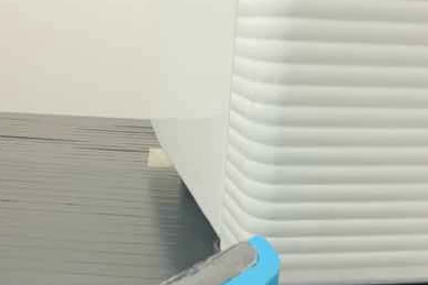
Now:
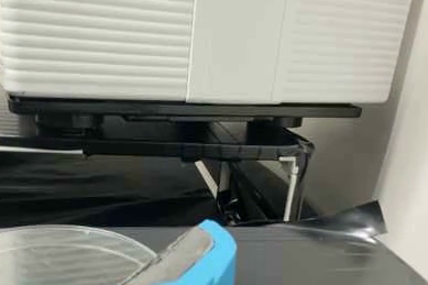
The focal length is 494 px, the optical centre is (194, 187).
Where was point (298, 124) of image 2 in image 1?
out of view
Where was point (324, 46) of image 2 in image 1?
out of view
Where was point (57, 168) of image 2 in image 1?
hidden
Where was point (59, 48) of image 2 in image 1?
[334, 218]
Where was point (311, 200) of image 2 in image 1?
out of view
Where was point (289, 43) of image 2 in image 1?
out of view
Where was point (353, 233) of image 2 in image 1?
out of view
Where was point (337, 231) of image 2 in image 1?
out of view
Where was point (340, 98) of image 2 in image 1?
out of view
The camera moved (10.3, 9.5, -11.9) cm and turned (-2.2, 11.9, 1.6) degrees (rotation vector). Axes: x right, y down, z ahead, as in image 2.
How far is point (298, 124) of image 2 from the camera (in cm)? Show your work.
In image 1: out of view, so can't triangulate
Estimated depth ≈ 52.2 cm
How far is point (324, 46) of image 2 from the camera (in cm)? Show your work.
In image 1: out of view, so can't triangulate
Estimated depth ≈ 40.6 cm
